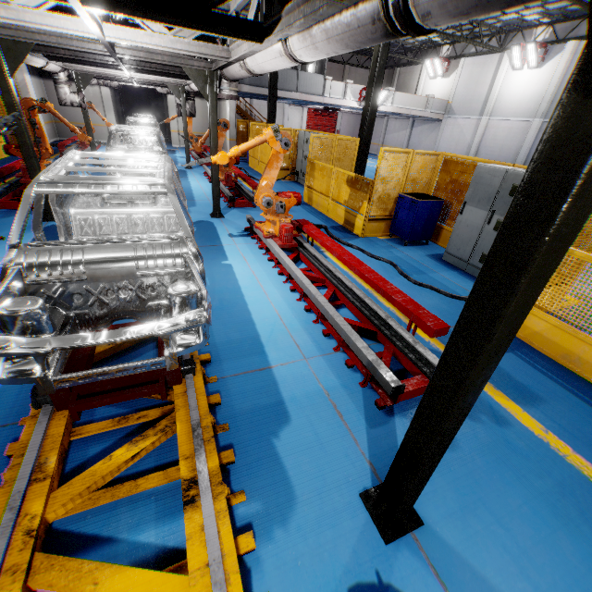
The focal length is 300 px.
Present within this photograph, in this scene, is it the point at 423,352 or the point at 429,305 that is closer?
the point at 423,352

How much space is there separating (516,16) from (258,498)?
90.8ft

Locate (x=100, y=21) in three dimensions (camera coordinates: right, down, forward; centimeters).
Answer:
(-282, -395, 427)

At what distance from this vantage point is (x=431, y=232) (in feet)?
26.1

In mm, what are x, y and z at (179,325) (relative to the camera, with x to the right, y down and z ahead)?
(-1039, 261, 2650)

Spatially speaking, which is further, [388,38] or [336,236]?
[336,236]

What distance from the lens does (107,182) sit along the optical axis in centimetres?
331

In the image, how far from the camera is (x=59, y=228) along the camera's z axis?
4398 millimetres

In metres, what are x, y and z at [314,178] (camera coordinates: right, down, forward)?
(0.63, -4.09, 10.34)

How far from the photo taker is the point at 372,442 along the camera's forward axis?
2.89 meters

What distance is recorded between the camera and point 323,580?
1.99m

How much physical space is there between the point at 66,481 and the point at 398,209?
8195 mm

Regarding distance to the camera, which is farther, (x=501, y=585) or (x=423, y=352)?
(x=423, y=352)

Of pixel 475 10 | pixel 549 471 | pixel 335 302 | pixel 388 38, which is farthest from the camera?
pixel 335 302

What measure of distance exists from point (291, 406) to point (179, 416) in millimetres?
1119

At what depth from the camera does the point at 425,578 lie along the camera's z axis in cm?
205

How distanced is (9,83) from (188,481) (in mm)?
8036

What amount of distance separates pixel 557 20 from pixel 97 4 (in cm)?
2677

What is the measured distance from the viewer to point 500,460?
2.86 meters

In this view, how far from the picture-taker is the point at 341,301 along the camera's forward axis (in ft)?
16.4

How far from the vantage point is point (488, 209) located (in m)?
6.11

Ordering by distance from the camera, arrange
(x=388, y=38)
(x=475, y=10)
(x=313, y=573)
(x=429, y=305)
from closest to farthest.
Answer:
1. (x=475, y=10)
2. (x=313, y=573)
3. (x=388, y=38)
4. (x=429, y=305)

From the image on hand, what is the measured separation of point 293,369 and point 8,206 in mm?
8578
